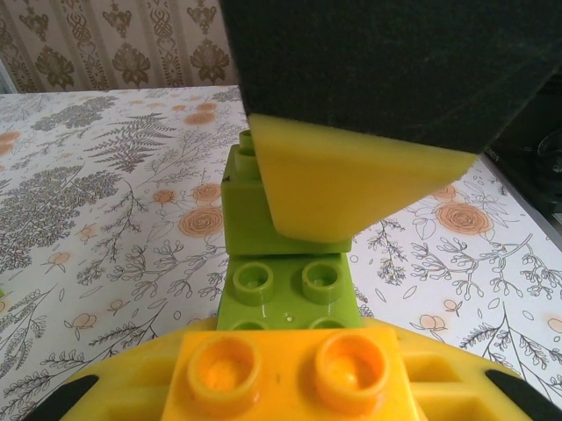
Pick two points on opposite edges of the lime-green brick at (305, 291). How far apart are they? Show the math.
Physical size ≈ 3.1 cm
Endpoints: (222, 293), (353, 290)
Size in the image = sqrt((353 - 222)^2 + (293 - 290)^2) = 131 px
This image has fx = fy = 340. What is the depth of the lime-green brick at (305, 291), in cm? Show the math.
Distance from the camera = focal length * physical size / size in the image = 340 * 3.1 / 131 = 8.0 cm
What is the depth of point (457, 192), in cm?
29.1
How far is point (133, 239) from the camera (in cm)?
26.0
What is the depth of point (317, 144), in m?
0.05
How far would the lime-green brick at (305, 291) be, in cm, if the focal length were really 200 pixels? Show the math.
Distance from the camera = focal length * physical size / size in the image = 200 * 3.1 / 131 = 4.7 cm
